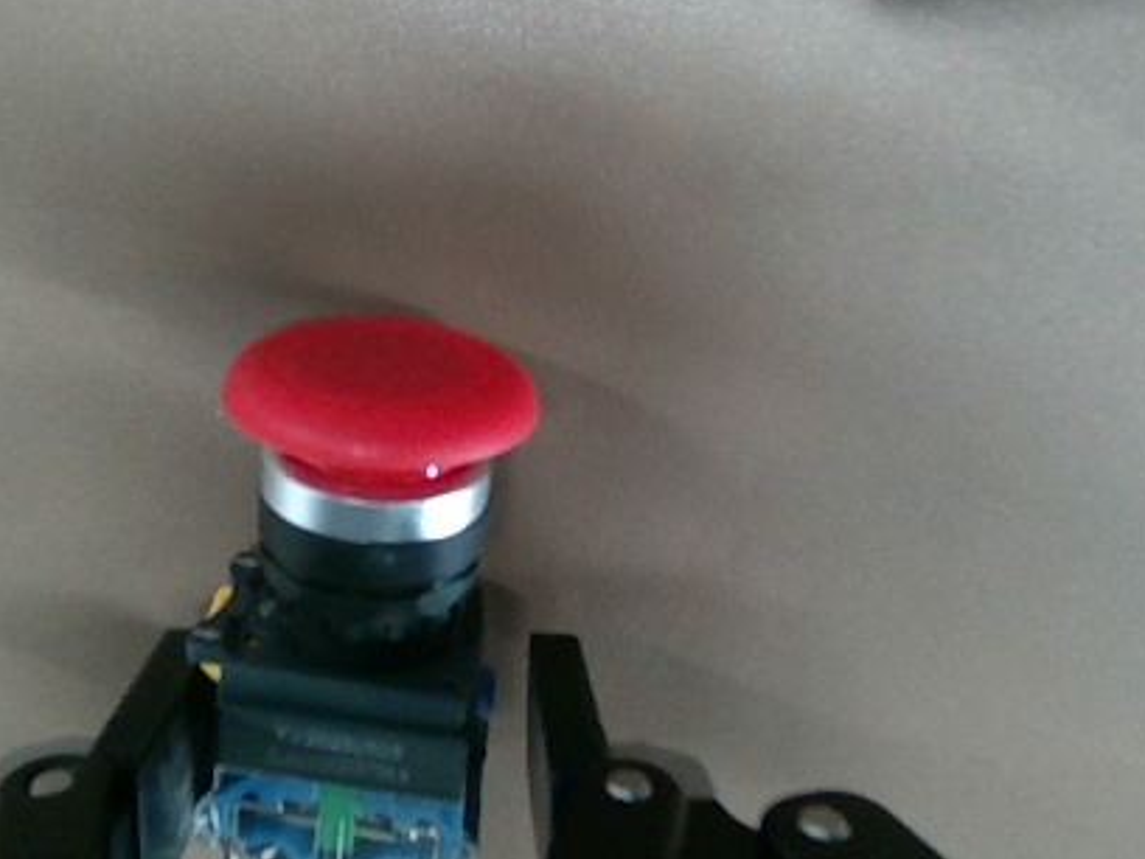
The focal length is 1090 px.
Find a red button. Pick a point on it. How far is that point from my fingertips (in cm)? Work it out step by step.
Where the fingertips would meet: pixel (379, 697), depth ~ 16.4 cm
Red button: pixel (377, 408), depth ~ 12.8 cm
Ahead = object depth - fingertip depth = 12.8 - 16.4 = -3.6 cm
Right of the fingertips ~ 0.2 cm
Down from the fingertips ~ -4.7 cm
Straight-line distance = sqrt(ahead**2 + right**2 + down**2) = sqrt((-3.6)**2 + 0.2**2 + (-4.7)**2) = 5.9 cm
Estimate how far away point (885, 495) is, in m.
0.154
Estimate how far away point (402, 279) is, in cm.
15.2
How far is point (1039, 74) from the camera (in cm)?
13.9
